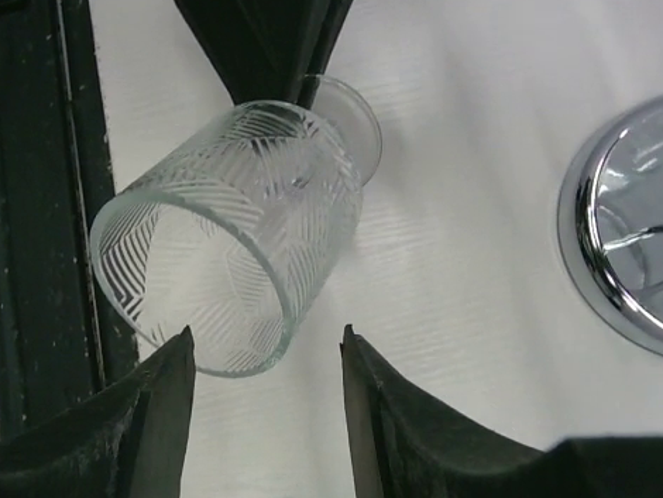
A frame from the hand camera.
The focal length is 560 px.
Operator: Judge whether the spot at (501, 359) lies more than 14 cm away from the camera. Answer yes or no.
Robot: yes
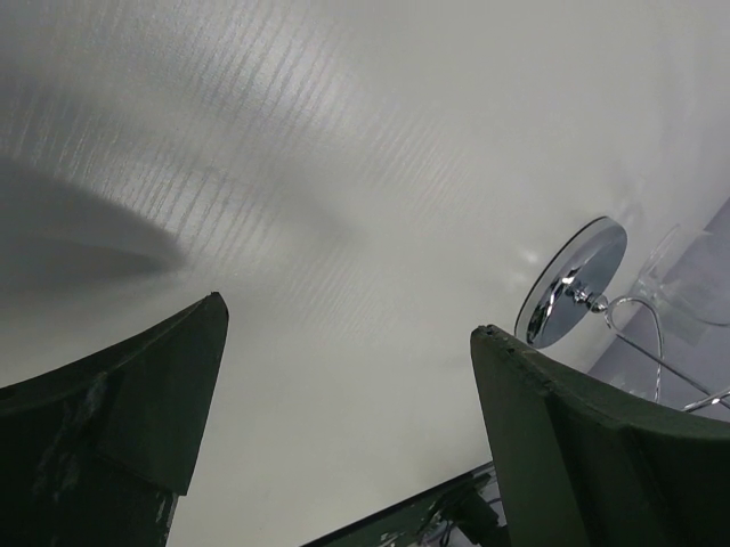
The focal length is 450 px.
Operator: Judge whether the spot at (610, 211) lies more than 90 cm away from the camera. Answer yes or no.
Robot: no
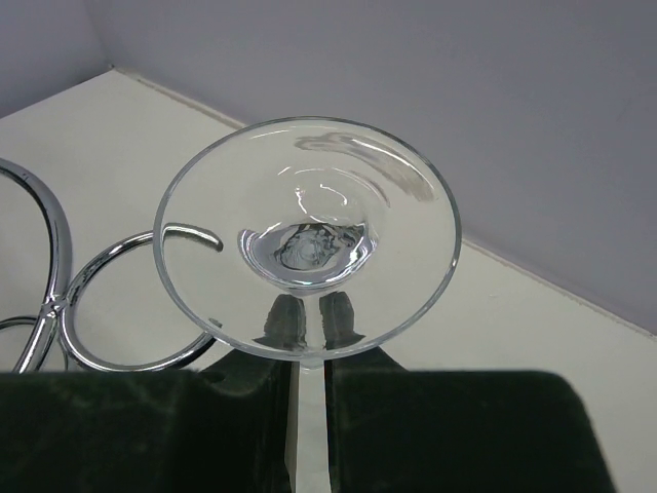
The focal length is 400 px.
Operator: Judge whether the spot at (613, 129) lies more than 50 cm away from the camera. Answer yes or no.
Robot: no
